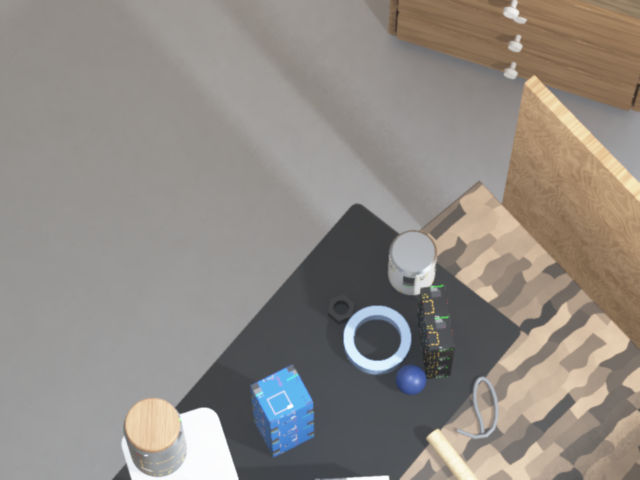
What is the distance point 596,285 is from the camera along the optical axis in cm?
425.4

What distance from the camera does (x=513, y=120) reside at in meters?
5.000

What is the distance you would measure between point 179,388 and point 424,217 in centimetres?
58.2

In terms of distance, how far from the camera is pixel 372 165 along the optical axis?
195.70 inches

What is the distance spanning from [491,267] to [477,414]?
9.63 inches

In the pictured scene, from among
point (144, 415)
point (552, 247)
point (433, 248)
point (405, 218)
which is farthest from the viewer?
point (405, 218)

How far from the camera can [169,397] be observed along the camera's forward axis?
15.818 feet

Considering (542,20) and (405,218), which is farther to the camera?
(405,218)

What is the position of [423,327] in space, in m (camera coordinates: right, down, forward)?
(0.159, 0.134, 3.903)

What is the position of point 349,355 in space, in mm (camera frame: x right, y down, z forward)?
(46, 181, 3971)

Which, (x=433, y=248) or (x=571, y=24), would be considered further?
(x=571, y=24)

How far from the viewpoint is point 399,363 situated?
3.973 metres

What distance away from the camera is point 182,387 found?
15.838ft

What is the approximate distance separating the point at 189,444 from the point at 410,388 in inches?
15.86

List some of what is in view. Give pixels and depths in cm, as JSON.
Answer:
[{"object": "ball", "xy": [411, 379], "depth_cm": 393.4}]

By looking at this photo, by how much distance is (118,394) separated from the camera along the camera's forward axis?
189.90 inches

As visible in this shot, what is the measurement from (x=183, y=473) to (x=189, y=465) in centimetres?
1.5

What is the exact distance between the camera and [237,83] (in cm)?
502.8
